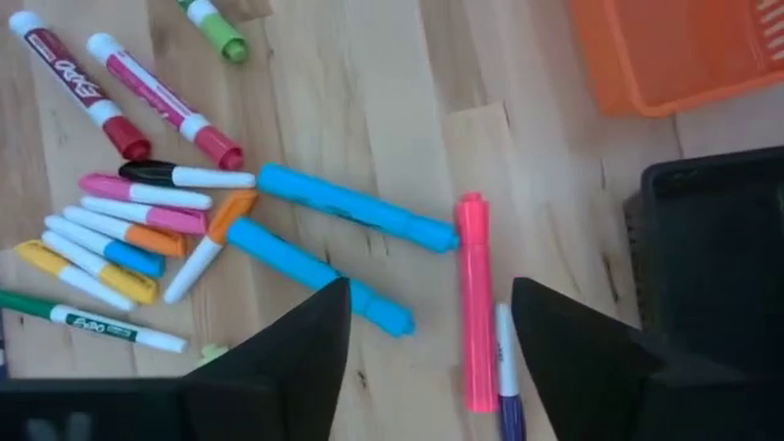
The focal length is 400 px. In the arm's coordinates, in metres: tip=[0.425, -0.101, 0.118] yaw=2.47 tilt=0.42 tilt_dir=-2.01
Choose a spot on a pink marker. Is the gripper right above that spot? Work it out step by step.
Pink marker: at (104, 185)
Going straight down, the gripper lands at: (433, 264)
Error right in the picture ≈ -0.204 m
Error up in the picture ≈ 0.049 m
Picture right, in the arm's axes = (cos(yaw), sin(yaw)) = (cos(2.47), sin(2.47)) = (-0.783, 0.622)
Picture up, in the arm's axes = (-sin(yaw), cos(yaw)) = (-0.622, -0.783)
Move = error right × picture right + error up × picture up = -0.204 × (-0.783, 0.622) + 0.049 × (-0.622, -0.783) = (0.129, -0.165) m
Target = tip + move = (0.425, -0.101) + (0.129, -0.165) = (0.554, -0.266) m
Distance to move = √(0.129² + (-0.165)²) = 0.209 m
Lined up (within 0.02 m)? 0.209 ≥ 0.02, so no
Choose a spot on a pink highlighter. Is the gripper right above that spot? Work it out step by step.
Pink highlighter: at (480, 371)
Going straight down, the gripper lands at: (433, 264)
Error right in the picture ≈ 0.025 m
Error up in the picture ≈ -0.058 m
Picture right, in the arm's axes = (cos(yaw), sin(yaw)) = (cos(2.47), sin(2.47)) = (-0.783, 0.622)
Picture up, in the arm's axes = (-sin(yaw), cos(yaw)) = (-0.622, -0.783)
Move = error right × picture right + error up × picture up = 0.025 × (-0.783, 0.622) + (-0.058) × (-0.622, -0.783) = (0.017, 0.061) m
Target = tip + move = (0.425, -0.101) + (0.017, 0.061) = (0.442, -0.040) m
Distance to move = √(0.017² + 0.061²) = 0.063 m
Lined up (within 0.02 m)? 0.063 ≥ 0.02, so no
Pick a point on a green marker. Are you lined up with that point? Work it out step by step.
Green marker: at (222, 34)
Going straight down, the gripper lands at: (433, 264)
Error right in the picture ≈ -0.125 m
Error up in the picture ≈ 0.137 m
Picture right, in the arm's axes = (cos(yaw), sin(yaw)) = (cos(2.47), sin(2.47)) = (-0.783, 0.622)
Picture up, in the arm's axes = (-sin(yaw), cos(yaw)) = (-0.622, -0.783)
Move = error right × picture right + error up × picture up = -0.125 × (-0.783, 0.622) + 0.137 × (-0.622, -0.783) = (0.013, -0.185) m
Target = tip + move = (0.425, -0.101) + (0.013, -0.185) = (0.438, -0.286) m
Distance to move = √(0.013² + (-0.185)²) = 0.185 m
Lined up (within 0.02 m)? 0.185 ≥ 0.02, so no
